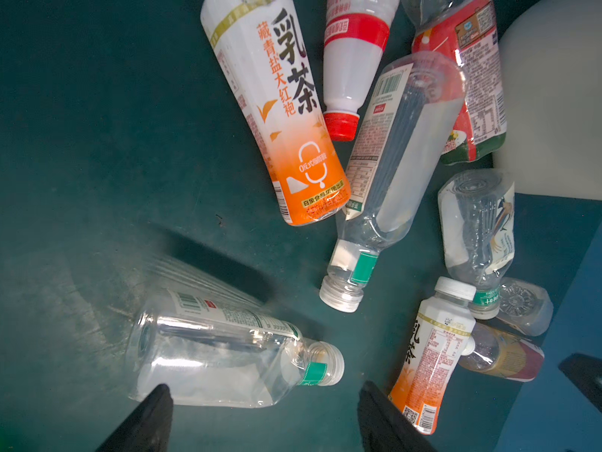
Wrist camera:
Lateral offset direction of the white red-capped bottle at (358, 19) relative to the TCP: left or right?
Right, I think.

If I want the jaws centered on the white red-capped bottle at (358, 19) vertically in the wrist view, how far up or down do I go in cm?
13.9 centimeters up in the tool frame.

How much further along its pointing direction must the tool tip go to reach the level of the orange-and-white bottle at (252, 30) in cm?
12.5 centimeters or so.

how far do the fingers have to go forward to get to the white red-capped bottle at (358, 19)
(in cm)
It's 16.6 centimeters.

How far left/right must the TCP travel to sit in line with the orange-and-white bottle at (252, 30) in cm?
My estimate is 0.5 centimeters left.

